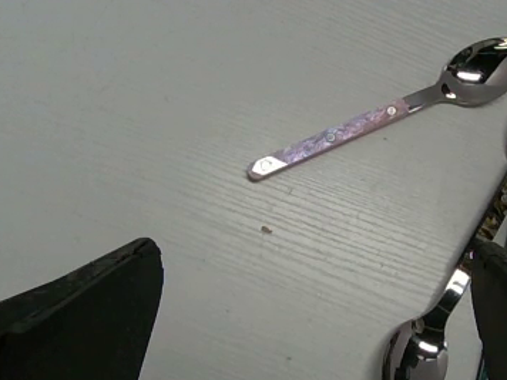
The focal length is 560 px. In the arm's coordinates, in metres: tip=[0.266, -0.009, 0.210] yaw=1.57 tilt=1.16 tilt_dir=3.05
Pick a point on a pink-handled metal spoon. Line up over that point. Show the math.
Pink-handled metal spoon: pixel (492, 64)
Spot straight below the gripper: (256, 304)
Offset right in the picture ≈ 0.146 m
Offset up in the picture ≈ 0.157 m
Picture right, in the arm's axes = (cos(yaw), sin(yaw)) = (cos(1.57), sin(1.57)) = (0.001, 1.000)
Picture up, in the arm's axes = (-sin(yaw), cos(yaw)) = (-1.000, 0.001)
Move = offset right · picture right + offset up · picture up = 0.146 · (0.001, 1.000) + 0.157 · (-1.000, 0.001) = (-0.157, 0.146) m
Goal = tip + move = (0.266, -0.009) + (-0.157, 0.146) = (0.109, 0.137) m
Distance to move = √((-0.157)² + 0.146²) = 0.214 m
Lined up to begin with (within 0.02 m)? 0.214 ≥ 0.02, so no
